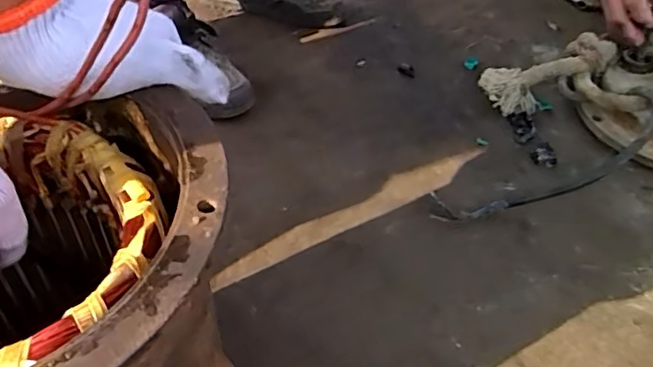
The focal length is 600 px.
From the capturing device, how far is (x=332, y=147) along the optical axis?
0.848 m

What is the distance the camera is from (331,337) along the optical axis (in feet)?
1.992

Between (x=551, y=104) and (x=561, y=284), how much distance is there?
0.358 metres

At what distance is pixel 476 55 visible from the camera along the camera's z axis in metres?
1.040

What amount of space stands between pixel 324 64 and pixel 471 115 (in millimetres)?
249

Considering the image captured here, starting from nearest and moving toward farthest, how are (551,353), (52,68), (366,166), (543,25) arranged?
(52,68) → (551,353) → (366,166) → (543,25)

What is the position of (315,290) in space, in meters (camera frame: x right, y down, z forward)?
(-0.012, 0.117, 0.644)

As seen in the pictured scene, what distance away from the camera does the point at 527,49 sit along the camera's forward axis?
1065 mm

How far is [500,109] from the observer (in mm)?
893

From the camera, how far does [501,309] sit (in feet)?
2.134

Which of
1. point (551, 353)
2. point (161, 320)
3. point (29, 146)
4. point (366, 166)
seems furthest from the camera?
point (366, 166)

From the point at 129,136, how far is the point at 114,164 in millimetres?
41

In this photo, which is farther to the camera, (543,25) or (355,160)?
(543,25)

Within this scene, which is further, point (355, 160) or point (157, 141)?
point (355, 160)

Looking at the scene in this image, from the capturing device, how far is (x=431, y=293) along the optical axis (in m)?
0.658

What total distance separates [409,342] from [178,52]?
396 millimetres

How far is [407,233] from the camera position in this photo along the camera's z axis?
0.717m

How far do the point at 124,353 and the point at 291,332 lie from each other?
393 mm

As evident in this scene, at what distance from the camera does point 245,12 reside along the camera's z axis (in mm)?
1094

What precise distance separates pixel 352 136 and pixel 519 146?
233 mm

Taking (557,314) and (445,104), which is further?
(445,104)

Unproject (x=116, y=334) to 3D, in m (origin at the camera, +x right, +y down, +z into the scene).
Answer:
(-0.083, 0.060, 0.229)

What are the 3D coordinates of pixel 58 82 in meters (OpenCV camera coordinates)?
(-0.148, -0.055, 0.323)
